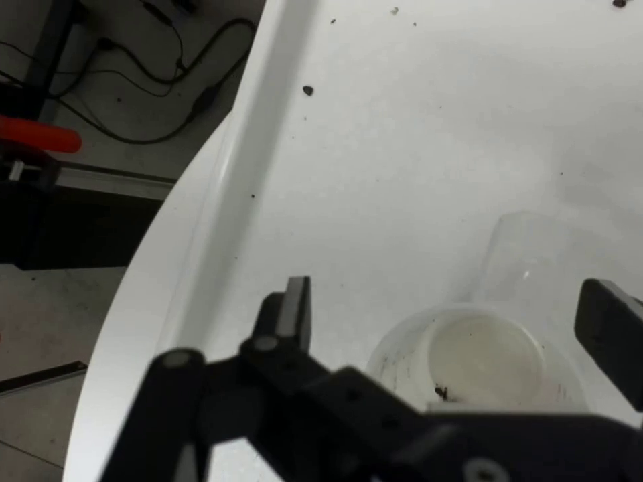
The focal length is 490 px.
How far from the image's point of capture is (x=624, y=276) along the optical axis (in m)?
0.238

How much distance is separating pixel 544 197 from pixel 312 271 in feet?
0.450

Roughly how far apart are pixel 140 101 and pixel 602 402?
1.210m

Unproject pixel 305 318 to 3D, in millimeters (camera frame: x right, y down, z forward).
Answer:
(-4, 21, 134)

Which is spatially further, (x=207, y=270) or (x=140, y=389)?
(x=207, y=270)

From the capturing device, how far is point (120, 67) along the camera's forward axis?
4.055ft

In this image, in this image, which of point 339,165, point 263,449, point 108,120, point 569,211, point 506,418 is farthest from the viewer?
point 108,120

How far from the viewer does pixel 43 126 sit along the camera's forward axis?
420mm

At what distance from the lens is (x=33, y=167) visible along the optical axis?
33.3 centimetres

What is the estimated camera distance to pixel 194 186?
1.076 ft

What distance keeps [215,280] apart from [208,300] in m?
0.013

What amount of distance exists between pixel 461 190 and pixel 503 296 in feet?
0.203

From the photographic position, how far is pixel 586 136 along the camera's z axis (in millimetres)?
245

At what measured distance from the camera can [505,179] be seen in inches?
10.18

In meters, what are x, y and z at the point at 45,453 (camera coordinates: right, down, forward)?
(-0.748, 0.578, 1.379)

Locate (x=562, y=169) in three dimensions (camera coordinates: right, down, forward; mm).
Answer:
(125, -37, 249)

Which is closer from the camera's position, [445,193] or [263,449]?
[263,449]

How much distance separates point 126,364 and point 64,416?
121.3 centimetres

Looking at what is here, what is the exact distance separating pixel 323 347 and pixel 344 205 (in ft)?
0.282

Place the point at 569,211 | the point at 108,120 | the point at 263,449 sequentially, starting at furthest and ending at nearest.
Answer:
the point at 108,120
the point at 569,211
the point at 263,449

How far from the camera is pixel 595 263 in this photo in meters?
0.242

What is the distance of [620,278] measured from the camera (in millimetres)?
238
